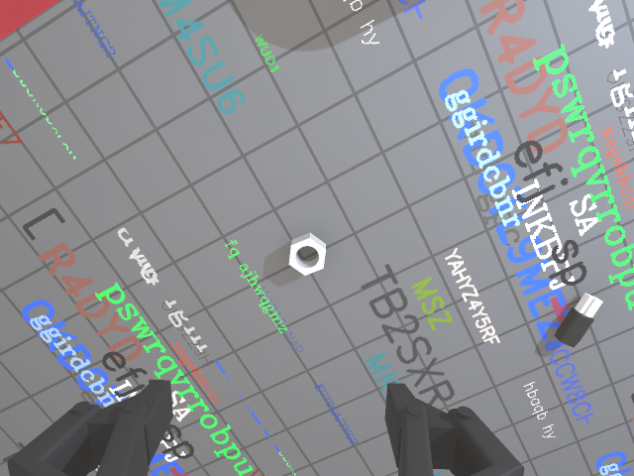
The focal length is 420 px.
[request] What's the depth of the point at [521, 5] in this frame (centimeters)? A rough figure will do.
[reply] Maybe 27 centimeters.
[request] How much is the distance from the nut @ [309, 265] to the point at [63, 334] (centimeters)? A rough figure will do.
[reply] The distance is about 21 centimeters.
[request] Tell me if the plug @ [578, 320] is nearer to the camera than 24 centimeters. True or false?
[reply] false
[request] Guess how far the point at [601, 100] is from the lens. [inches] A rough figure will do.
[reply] It's 11 inches away.
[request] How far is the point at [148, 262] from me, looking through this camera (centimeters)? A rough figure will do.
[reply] It's 32 centimeters away.
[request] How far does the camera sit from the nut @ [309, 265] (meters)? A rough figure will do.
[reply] Somewhere near 0.31 meters.
